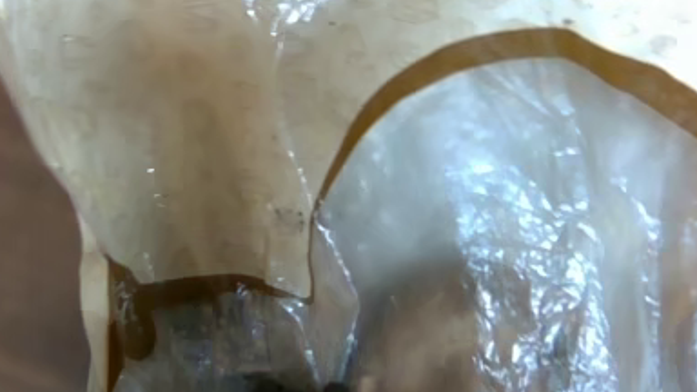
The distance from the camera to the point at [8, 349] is 11.8 cm.
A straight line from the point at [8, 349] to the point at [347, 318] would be 7.1 cm long.
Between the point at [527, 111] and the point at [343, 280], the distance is 4.9 cm.
